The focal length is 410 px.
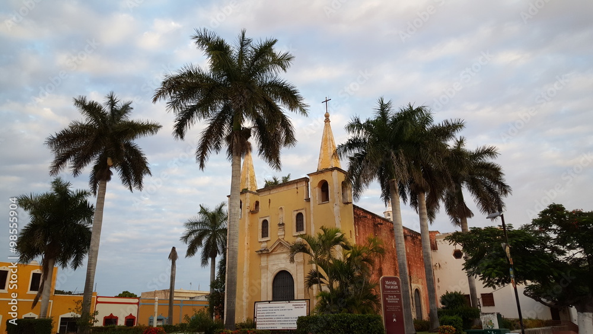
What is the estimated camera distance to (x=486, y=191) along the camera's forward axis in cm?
2505

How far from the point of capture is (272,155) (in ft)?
64.4

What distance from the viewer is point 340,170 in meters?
26.6

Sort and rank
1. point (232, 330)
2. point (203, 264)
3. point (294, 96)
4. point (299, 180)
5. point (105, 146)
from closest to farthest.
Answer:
point (232, 330), point (294, 96), point (105, 146), point (299, 180), point (203, 264)

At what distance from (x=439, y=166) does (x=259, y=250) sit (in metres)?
13.5

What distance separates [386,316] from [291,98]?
1069 centimetres

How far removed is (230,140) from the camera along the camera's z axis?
18.7m

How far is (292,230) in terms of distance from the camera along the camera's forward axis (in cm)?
2720

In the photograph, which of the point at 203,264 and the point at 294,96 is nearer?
the point at 294,96

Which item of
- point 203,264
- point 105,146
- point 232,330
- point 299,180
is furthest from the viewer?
point 203,264

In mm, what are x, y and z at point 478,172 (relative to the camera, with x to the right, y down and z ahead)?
(11059, 360, 24844)

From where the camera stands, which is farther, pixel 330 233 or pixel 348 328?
pixel 330 233

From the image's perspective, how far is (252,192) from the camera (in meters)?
30.5

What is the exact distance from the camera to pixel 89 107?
888 inches

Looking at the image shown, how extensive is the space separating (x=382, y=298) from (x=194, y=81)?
12.9 m

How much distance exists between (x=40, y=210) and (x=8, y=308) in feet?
39.2

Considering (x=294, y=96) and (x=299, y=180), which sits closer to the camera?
(x=294, y=96)

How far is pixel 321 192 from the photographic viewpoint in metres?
26.9

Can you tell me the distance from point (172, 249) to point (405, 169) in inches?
993

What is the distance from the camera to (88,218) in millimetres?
25375

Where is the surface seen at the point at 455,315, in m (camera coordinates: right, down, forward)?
(9.02, 8.40, 23.22)

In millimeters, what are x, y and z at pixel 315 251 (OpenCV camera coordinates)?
(973, 4249, 20672)

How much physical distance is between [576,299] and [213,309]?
23148 mm
